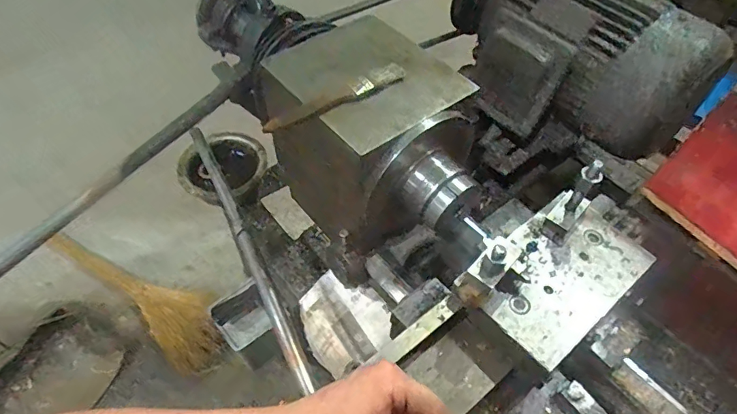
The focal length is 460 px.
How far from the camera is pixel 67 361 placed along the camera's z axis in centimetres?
129.5

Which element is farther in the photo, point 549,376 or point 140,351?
point 140,351

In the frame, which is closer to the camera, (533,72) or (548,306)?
(548,306)

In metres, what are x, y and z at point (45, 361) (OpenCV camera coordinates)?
(-0.898, 0.432, 1.280)

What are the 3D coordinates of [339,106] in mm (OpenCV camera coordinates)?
(-28, -96, 439)

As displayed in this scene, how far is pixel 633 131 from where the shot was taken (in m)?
0.604

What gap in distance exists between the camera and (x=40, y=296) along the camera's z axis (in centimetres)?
149.2

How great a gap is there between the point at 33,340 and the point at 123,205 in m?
0.471

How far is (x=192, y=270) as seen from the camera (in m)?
1.545

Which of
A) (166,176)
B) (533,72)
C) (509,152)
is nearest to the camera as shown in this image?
(533,72)

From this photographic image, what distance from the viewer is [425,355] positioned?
0.437m

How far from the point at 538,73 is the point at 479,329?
345 mm

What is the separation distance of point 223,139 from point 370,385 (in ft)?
1.809

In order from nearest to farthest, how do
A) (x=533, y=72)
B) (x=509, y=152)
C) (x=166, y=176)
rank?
1. (x=533, y=72)
2. (x=509, y=152)
3. (x=166, y=176)

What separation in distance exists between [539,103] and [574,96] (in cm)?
4.9

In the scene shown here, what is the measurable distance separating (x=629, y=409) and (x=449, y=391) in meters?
0.210

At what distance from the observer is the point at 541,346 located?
407 mm

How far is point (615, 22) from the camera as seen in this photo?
592mm

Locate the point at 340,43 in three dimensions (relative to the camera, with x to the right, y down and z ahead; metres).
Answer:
(-0.031, -0.183, 0.512)

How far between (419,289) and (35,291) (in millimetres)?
1503

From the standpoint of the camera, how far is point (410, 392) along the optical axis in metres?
0.292

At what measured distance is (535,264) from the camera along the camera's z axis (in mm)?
458

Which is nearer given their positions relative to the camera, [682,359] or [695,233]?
[695,233]
